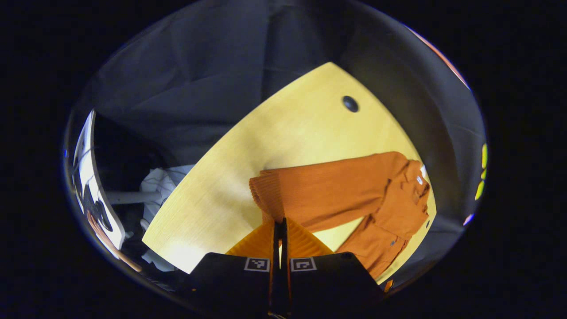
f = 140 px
How far back from the lens is the wooden bench at <288, 128>? Report lengths in inches. Answer in JSON. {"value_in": 9.7}
How far back from the lens is the spot at pixel <199, 181>? Report lengths in inches. Answer in JSON. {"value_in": 7.7}
How far back from the lens is the spot at pixel <375, 140>? Report lengths in inches. Answer in JSON. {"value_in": 11.5}
How far back from the lens is the spot at pixel <311, 81>? Report lengths in inches. Answer in JSON. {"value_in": 11.1}
How far back from the lens is the spot at pixel <251, 78>? Report lengths in inches. Answer in JSON. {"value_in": 16.8}
How far back from the lens is the spot at pixel <386, 215>? Report lengths in inches. Answer in JSON. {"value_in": 10.2}
Check whether the spot at pixel <260, 231> lies at a greater depth than the spot at pixel <362, 162>. Answer in JSON. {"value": false}
What's the length of the vector from the wooden bench at <288, 128> to the spot at pixel <199, 181>? Report lengths in inches. Answer in JSON. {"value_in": 7.2}
